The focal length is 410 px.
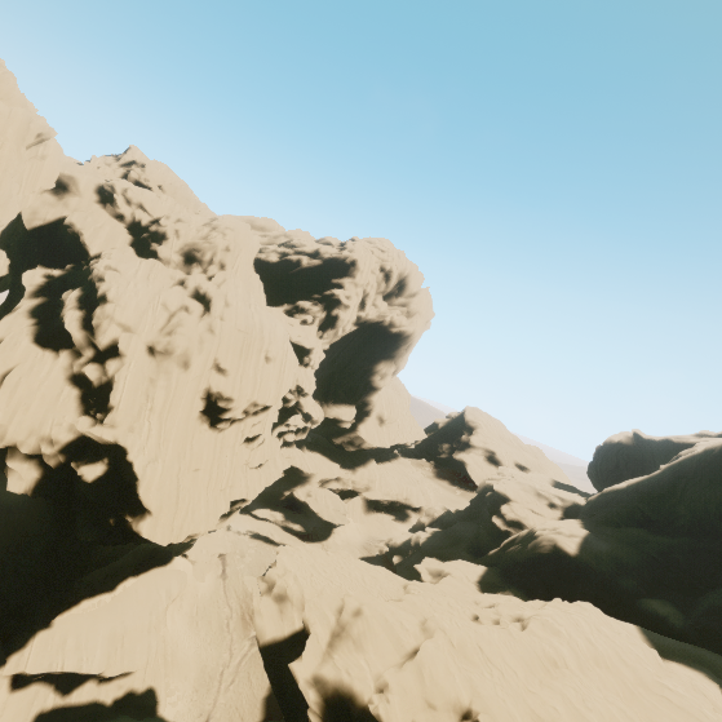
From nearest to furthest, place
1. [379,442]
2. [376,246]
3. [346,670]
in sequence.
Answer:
[346,670], [376,246], [379,442]

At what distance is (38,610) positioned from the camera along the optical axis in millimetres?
31710

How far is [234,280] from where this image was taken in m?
46.7

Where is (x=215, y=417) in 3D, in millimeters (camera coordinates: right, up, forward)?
(-14382, -5491, 40684)

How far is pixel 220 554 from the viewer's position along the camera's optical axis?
55659 mm

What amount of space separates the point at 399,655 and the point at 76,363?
110ft

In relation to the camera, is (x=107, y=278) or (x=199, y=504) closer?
(x=199, y=504)

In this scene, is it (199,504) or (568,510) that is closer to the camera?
(199,504)

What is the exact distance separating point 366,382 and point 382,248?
79.5ft

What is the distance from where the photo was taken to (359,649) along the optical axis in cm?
2474

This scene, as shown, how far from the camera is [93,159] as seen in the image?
58982 millimetres

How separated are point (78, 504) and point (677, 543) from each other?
5277 centimetres

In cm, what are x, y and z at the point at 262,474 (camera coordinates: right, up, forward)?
(-1233, -1408, 5214)

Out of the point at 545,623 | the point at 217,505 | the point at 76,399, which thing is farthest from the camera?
the point at 217,505

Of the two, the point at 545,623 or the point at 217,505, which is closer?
the point at 545,623

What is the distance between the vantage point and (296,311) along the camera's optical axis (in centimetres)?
5678

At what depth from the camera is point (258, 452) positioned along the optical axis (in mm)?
49751

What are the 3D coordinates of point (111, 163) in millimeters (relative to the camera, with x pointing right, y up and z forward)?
(-37418, 29716, 60316)

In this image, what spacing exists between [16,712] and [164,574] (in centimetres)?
1644

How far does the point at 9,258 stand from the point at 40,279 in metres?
9.74

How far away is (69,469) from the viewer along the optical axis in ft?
101

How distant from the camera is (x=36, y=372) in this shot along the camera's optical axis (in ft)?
111

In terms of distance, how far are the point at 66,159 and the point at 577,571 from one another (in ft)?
267
